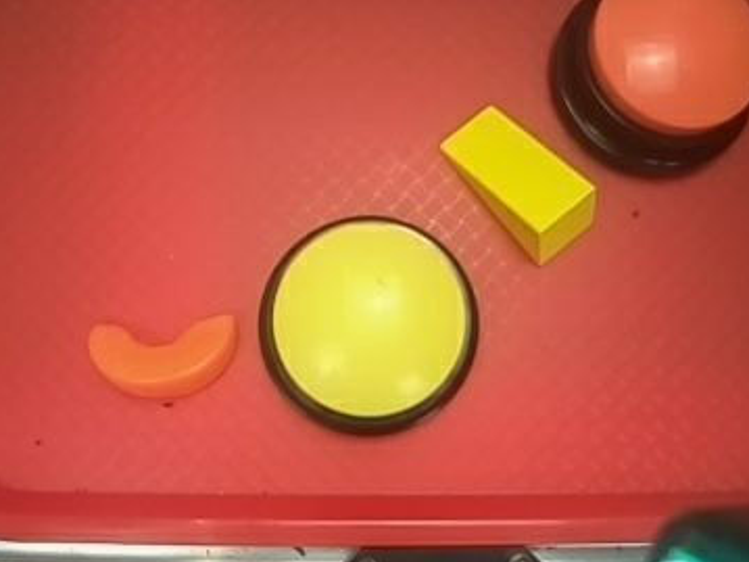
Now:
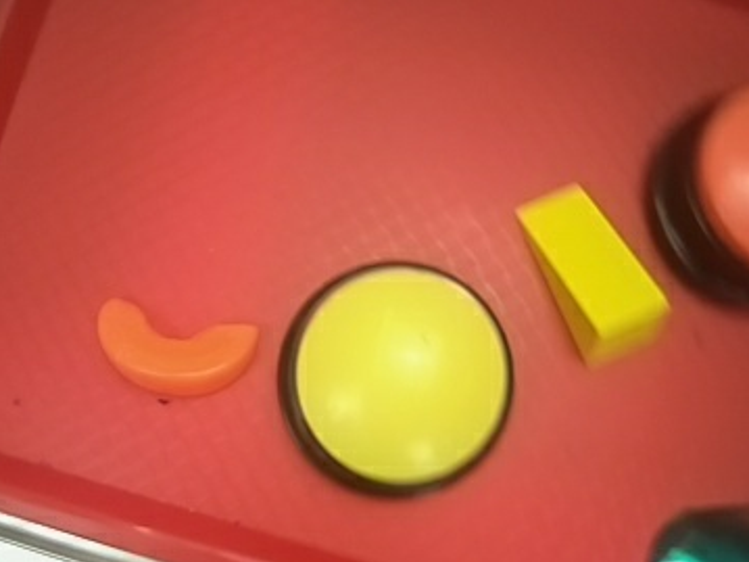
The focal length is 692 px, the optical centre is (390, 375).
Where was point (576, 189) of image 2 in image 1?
[490, 109]
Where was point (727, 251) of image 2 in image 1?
[638, 127]
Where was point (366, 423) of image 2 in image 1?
[351, 371]
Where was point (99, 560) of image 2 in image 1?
[155, 561]
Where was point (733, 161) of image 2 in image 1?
[627, 45]
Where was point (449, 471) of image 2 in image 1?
[439, 393]
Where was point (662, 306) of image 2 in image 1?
[593, 193]
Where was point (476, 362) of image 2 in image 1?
[436, 290]
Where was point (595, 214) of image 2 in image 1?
[512, 127]
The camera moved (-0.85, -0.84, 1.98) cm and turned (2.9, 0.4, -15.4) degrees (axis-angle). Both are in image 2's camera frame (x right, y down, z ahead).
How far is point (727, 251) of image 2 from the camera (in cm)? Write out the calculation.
Same point in image 1: (638, 127)
Lens distortion: small
With the camera's turn undone = (638, 127) rotated by (-2.9, -0.4, 15.4) degrees = (680, 238)
Parallax in x = 680 - 727 = -47 px
Pixels from centre = 680 - 390 = 290 px
Depth = (focal length × move right - pixels from centre × move ahead) / parallax = (692 × (-0.85) - 290 × 1.98) / (-47) = (-588.2 - 574.2) / (-47) = -1162.4 / (-47) = 24.7 cm
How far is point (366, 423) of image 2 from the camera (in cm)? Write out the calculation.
Same point in image 1: (351, 371)
Lens distortion: small
With the camera's turn undone = (351, 371) rotated by (-2.9, -0.4, 15.4) degrees = (344, 395)
Parallax in y = 395 - 423 = -28 px
Pixels from centre = 395 - 375 = 20 px
Depth = (focal length × move down - pixels from centre × move ahead) / parallax = (692 × (-0.84) - 20 × 1.98) / (-28) = (-581.28 - 39.6) / (-28) = -620.88 / (-28) = 22.2 cm
